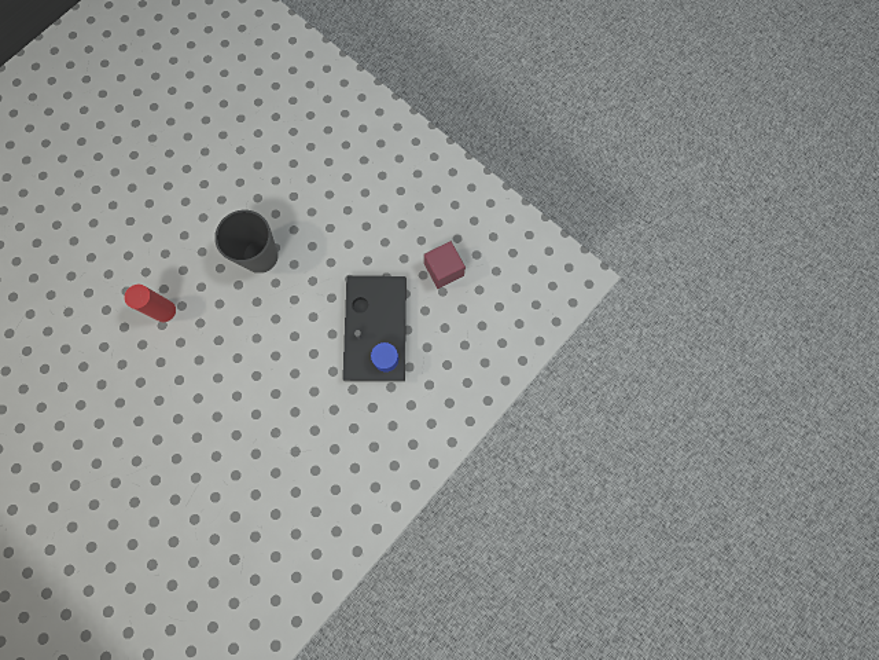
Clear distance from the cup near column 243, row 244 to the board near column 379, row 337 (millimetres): 98
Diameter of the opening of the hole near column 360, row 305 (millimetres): 22
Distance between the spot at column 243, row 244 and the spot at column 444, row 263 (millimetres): 272
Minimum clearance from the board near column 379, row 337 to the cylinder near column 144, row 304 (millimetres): 228
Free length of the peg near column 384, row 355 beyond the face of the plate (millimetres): 28
